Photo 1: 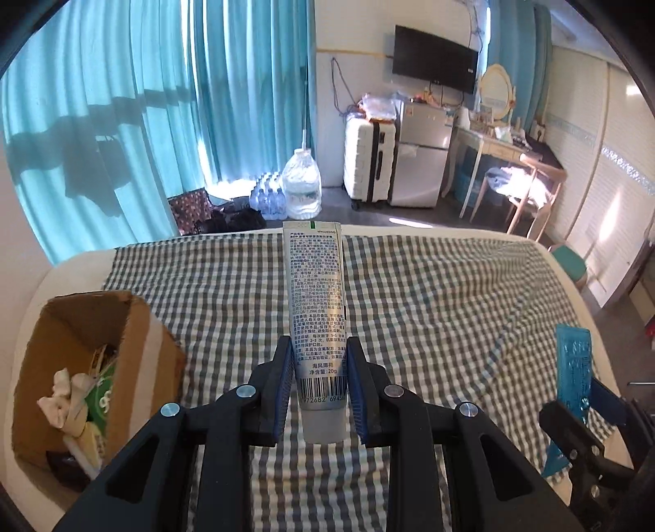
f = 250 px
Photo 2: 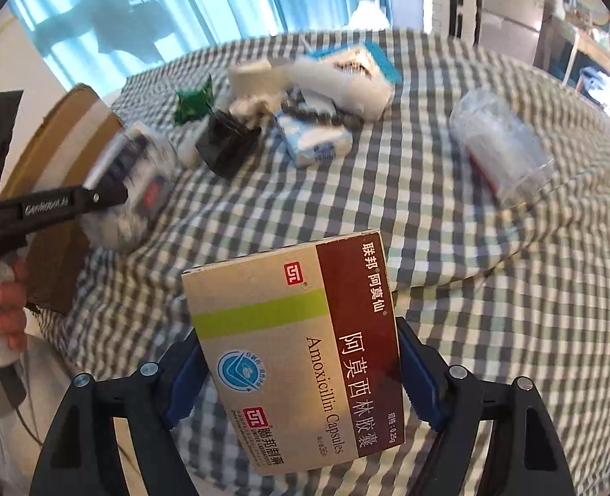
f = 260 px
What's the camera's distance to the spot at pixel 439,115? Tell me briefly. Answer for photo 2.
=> Close to 20.9 centimeters.
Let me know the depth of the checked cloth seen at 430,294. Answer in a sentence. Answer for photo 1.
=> It's roughly 39.8 centimeters from the lens.
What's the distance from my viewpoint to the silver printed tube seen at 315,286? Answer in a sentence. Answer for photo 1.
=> It's roughly 12.0 centimeters from the lens.
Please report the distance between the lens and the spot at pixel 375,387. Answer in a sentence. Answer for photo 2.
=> That's 8.7 centimeters.
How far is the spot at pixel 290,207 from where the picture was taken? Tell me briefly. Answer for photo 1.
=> Maybe 157.8 centimeters.
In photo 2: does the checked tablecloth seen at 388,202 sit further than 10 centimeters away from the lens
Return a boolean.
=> True
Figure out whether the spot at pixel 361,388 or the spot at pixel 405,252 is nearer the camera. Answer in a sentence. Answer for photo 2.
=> The spot at pixel 361,388 is nearer.
